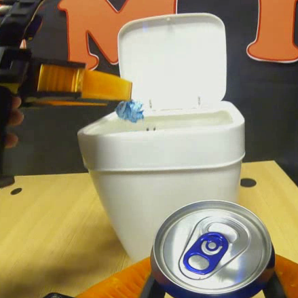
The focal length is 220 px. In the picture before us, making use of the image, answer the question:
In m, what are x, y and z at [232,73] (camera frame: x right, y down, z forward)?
(0.209, -0.235, 0.518)

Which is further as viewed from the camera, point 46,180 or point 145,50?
point 46,180

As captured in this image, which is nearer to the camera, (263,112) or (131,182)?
(131,182)

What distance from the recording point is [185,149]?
0.691 ft

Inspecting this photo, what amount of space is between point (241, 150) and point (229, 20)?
0.447 metres

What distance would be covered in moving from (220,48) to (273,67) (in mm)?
280

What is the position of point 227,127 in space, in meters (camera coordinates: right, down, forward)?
(0.074, -0.025, 0.199)

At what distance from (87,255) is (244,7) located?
74.4 centimetres

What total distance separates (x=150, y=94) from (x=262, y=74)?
0.341 m

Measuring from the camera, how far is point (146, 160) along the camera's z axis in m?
0.225

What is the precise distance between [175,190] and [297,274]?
0.164 meters

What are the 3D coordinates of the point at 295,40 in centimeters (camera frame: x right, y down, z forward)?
(36.2, -35.1, 42.1)

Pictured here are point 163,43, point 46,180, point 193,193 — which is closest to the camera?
point 193,193

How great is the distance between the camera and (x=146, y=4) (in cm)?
44.1

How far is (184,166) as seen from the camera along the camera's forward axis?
8.58 inches

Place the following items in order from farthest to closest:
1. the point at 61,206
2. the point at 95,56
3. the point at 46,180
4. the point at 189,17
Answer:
the point at 46,180 → the point at 61,206 → the point at 95,56 → the point at 189,17

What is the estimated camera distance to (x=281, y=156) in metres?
0.642

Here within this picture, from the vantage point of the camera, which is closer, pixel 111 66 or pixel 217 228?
pixel 217 228

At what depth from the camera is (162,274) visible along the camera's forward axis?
0.299 feet

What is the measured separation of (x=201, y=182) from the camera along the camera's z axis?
22.3 cm

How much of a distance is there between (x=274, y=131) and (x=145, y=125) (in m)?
0.442

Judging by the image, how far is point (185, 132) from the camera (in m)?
0.205

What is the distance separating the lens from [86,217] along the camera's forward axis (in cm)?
52.7
